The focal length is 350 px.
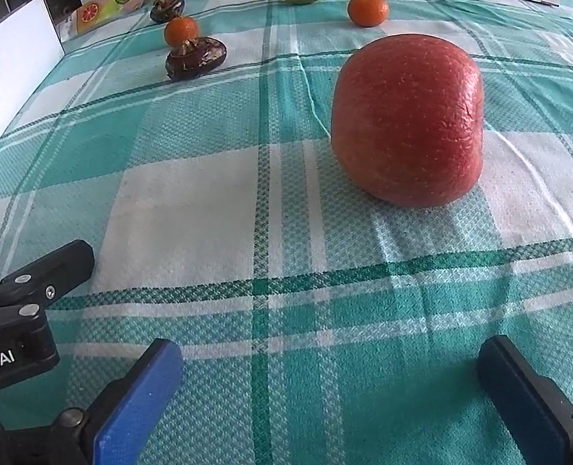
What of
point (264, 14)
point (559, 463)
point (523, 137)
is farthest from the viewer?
point (264, 14)

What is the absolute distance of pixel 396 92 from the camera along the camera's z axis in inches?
3.99

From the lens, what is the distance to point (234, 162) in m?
0.171

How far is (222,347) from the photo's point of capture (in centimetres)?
11.5

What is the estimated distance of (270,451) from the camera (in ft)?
0.305

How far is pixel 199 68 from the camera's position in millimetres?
225

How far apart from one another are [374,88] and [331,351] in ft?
0.287

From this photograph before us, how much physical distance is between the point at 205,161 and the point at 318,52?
5.15 inches

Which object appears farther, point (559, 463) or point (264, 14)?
point (264, 14)

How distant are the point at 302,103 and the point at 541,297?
6.30 inches

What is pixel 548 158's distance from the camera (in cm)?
15.0

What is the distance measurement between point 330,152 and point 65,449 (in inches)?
6.19

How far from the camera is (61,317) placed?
131 millimetres

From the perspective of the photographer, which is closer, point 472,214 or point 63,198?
point 472,214

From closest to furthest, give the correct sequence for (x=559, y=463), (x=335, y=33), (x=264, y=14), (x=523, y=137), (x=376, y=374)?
1. (x=559, y=463)
2. (x=376, y=374)
3. (x=523, y=137)
4. (x=335, y=33)
5. (x=264, y=14)

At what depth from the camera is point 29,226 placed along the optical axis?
0.171 m

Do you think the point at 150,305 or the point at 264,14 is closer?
the point at 150,305

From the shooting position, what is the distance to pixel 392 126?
0.104 m

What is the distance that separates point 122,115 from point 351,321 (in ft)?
0.683

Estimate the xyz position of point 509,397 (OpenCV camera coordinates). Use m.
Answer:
(0.061, 0.046, 0.075)

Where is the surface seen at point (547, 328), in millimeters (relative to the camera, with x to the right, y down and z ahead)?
(96, 36, 100)

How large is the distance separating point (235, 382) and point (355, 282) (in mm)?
54

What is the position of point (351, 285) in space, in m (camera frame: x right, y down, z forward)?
(0.023, 0.019, 0.123)
